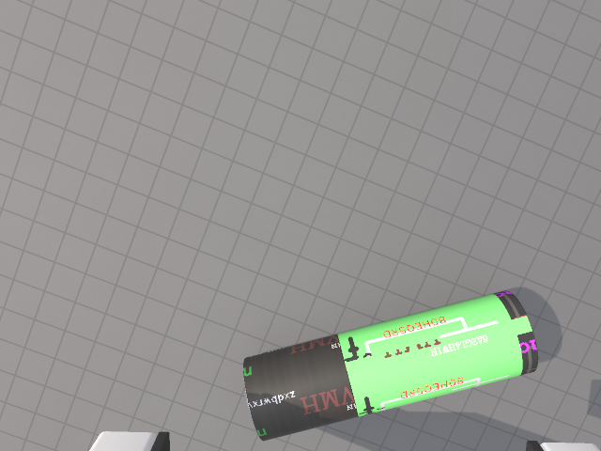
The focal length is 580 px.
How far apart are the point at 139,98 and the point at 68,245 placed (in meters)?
0.043

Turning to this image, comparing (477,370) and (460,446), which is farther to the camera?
(460,446)

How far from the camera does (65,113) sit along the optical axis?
0.145m

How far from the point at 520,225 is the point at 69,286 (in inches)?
4.73

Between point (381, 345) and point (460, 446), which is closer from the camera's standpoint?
point (381, 345)

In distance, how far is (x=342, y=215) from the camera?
15.2 centimetres

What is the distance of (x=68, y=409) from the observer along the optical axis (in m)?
0.158

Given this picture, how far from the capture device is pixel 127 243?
0.495 feet

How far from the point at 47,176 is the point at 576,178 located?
137 mm

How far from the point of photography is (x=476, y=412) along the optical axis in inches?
6.36

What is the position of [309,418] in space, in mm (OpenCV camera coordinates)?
(2, 46, 139)

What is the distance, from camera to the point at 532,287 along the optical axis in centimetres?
15.6

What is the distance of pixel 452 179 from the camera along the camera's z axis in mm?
151

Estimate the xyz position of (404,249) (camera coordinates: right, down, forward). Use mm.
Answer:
(28, 6, 153)

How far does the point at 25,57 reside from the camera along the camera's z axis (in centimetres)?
14.3

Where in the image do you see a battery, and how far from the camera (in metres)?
(389, 365), 0.137 metres

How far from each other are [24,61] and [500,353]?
135 millimetres
